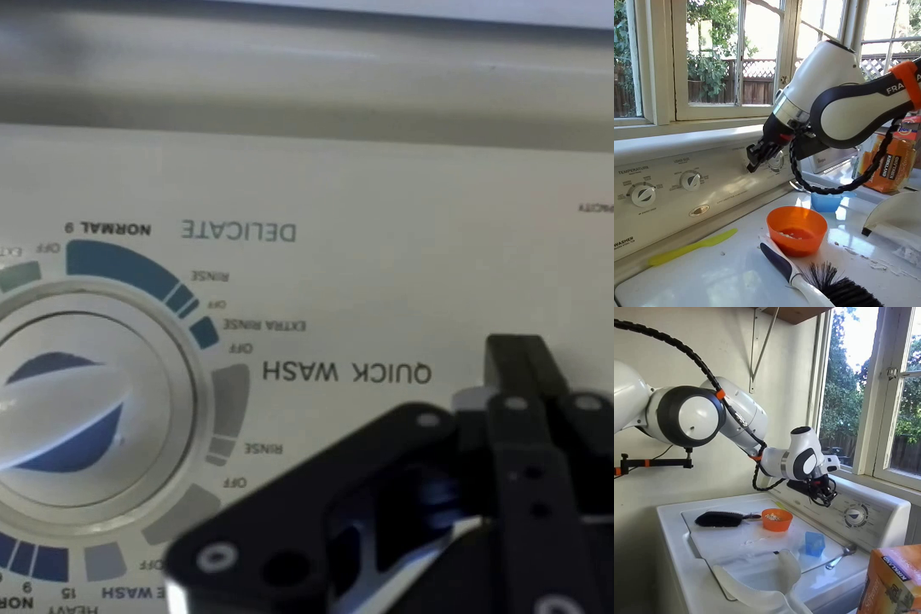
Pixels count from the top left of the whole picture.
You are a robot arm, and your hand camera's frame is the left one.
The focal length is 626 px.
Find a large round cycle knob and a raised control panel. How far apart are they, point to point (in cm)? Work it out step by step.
Large round cycle knob: at (53, 417), depth ≈ 14.1 cm
Raised control panel: at (445, 213), depth ≈ 18.4 cm
Offset in the image plane ≈ 10.6 cm
Depth offset = 18.4 - 14.1 = 4.3 cm
Total distance = sqrt(offset in the image plane^2 + depth offset^2) = sqrt(10.6^2 + 4.3^2) = 11.4 cm
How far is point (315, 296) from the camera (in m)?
0.178
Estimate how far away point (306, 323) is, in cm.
17.7
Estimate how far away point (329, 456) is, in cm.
10.8
